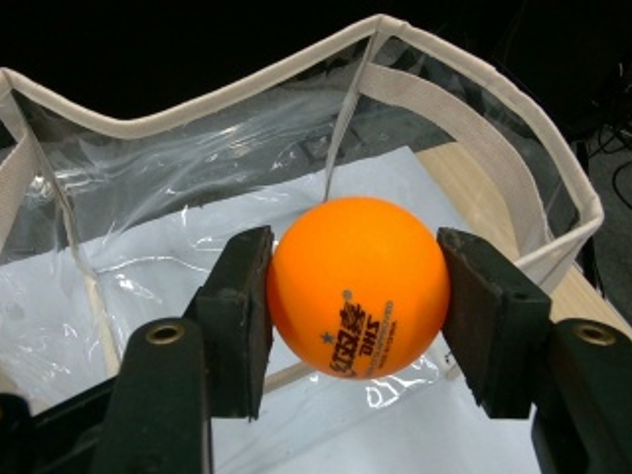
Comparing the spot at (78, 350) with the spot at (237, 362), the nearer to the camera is the spot at (237, 362).
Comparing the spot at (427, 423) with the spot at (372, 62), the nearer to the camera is the spot at (372, 62).
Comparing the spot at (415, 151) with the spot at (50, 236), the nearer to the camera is the spot at (50, 236).
